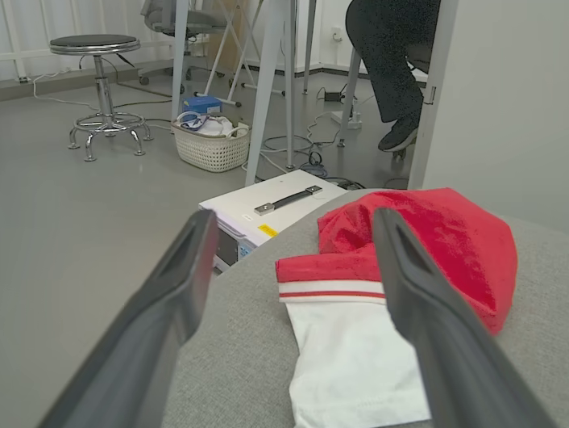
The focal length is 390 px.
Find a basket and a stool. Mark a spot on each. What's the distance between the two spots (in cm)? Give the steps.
Basket: at (216, 153), depth ≈ 147.7 cm
Stool: at (108, 122), depth ≈ 166.3 cm
Gap in the image plane ≈ 50.9 cm
Depth gap = 166.3 - 147.7 = 18.6 cm
Distance = √(gap in the image plane² + depth gap²) = √(50.9² + 18.6²) = 54.2 cm
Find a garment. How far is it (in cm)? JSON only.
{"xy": [392, 13], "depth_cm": 129.9}
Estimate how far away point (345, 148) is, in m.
1.86
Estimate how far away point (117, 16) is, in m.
2.72
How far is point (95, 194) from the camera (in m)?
1.38
